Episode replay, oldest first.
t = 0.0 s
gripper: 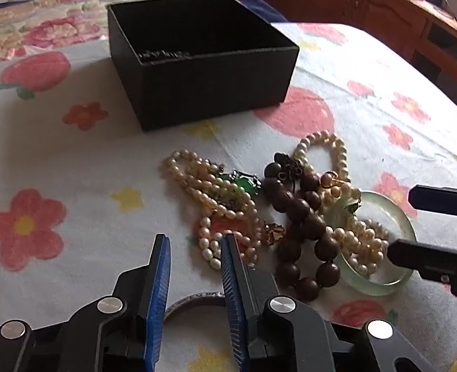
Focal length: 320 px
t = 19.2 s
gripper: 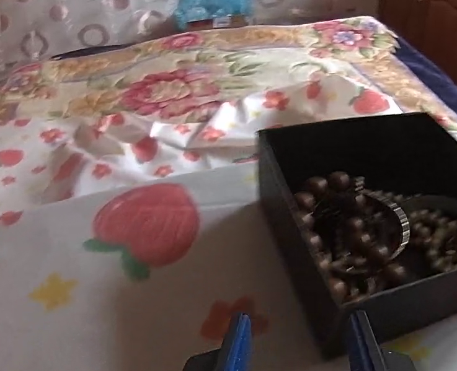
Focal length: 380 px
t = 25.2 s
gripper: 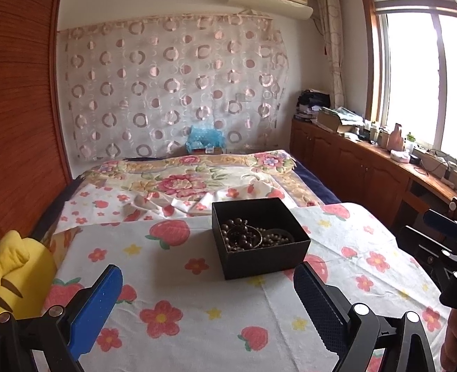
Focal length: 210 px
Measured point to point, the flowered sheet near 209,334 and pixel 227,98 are 83 in apart.
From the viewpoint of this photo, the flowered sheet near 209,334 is 8 in away.
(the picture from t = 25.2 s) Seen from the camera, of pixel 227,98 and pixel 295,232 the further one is pixel 227,98.
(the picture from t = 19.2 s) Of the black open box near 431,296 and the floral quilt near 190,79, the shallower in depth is the black open box.
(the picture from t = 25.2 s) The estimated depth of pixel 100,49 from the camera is 58 in.
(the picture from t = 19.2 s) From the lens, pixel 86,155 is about 26 in away.
